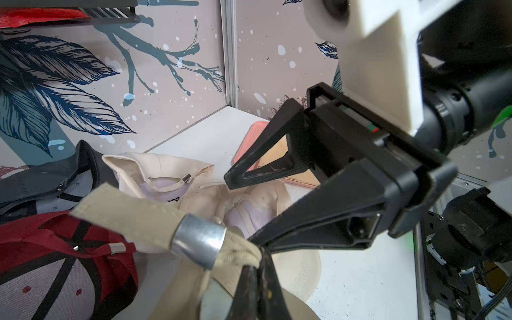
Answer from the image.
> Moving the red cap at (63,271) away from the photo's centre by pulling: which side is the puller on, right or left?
Left.
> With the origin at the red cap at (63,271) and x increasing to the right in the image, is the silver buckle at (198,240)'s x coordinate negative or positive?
Positive.
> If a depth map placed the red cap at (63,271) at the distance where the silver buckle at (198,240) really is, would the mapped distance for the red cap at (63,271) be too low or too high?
Too low.
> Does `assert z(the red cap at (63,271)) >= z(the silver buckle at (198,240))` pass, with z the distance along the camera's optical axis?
Yes.
